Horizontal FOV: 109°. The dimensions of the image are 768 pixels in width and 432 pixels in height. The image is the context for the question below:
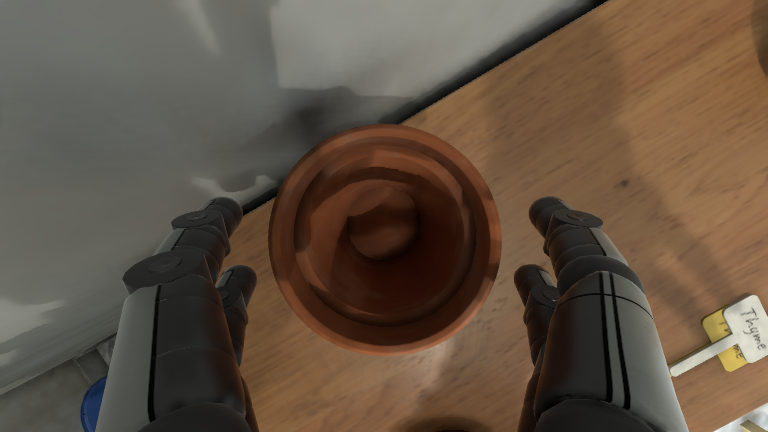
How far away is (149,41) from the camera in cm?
6.9

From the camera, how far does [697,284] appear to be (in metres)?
0.26

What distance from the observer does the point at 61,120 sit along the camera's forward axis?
0.249ft

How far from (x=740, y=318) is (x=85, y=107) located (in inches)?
18.84

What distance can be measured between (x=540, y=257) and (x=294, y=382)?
265 millimetres

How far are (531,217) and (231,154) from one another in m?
0.16

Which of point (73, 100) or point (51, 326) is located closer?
point (73, 100)

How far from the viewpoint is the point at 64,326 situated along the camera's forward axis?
0.36 meters

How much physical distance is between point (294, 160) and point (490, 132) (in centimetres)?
17.6

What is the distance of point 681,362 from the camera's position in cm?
26.4

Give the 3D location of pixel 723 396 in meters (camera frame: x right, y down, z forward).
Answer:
(0.335, 0.178, 0.271)

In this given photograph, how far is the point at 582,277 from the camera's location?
0.07 m

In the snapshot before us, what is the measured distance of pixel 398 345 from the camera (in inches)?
5.86

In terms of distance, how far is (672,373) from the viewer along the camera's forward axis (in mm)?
265

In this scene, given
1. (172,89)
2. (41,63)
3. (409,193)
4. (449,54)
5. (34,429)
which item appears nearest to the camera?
(41,63)

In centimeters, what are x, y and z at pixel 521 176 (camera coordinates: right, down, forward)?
(12.7, -3.7, 25.5)

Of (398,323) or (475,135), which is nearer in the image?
(398,323)

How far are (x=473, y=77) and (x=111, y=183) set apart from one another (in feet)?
1.04

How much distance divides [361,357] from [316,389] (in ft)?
0.18

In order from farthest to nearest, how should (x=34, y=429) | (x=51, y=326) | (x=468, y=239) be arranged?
(x=34, y=429) → (x=51, y=326) → (x=468, y=239)

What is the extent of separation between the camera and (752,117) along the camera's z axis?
253 mm

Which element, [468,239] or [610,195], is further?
[610,195]

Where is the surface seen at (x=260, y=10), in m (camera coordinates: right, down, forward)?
(-0.035, -0.058, 0.078)
